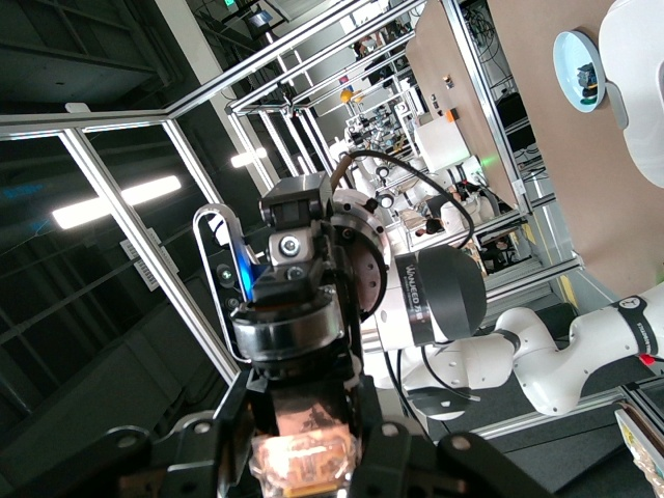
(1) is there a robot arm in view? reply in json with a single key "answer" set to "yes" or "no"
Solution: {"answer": "yes"}
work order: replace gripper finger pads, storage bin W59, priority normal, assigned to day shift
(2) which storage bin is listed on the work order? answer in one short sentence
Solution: the storage bin listed is W59.
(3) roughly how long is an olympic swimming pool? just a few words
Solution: 50 metres long
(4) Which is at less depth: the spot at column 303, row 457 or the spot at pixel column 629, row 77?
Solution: the spot at column 303, row 457
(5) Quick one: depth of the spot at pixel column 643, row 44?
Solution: 43.0 cm
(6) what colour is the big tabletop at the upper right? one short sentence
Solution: the tabletop is brown.
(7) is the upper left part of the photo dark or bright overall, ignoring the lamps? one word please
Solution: dark
